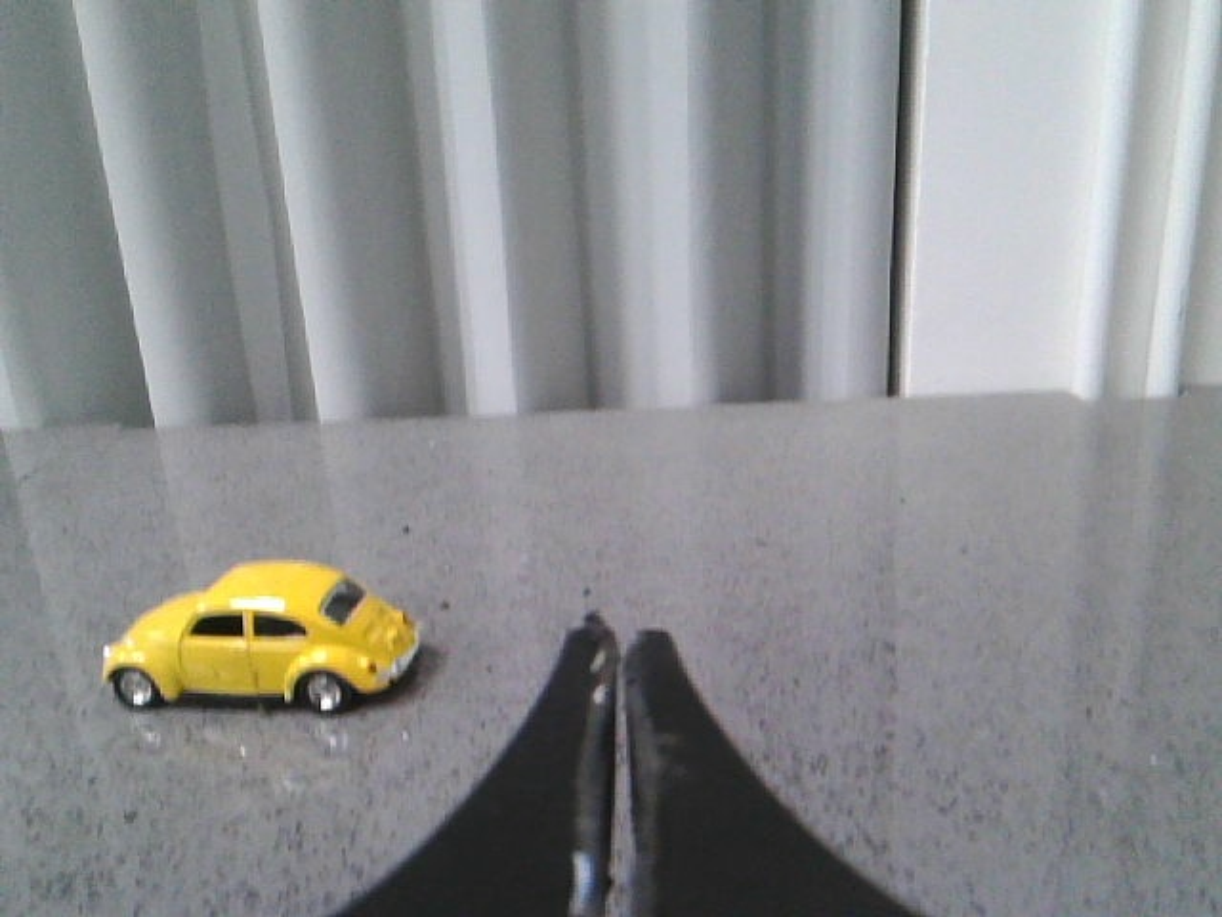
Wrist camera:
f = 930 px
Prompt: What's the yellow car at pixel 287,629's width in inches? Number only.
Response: 1.9

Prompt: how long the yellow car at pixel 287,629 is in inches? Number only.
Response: 4.0

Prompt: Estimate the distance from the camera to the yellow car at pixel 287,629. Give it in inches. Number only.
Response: 12.7

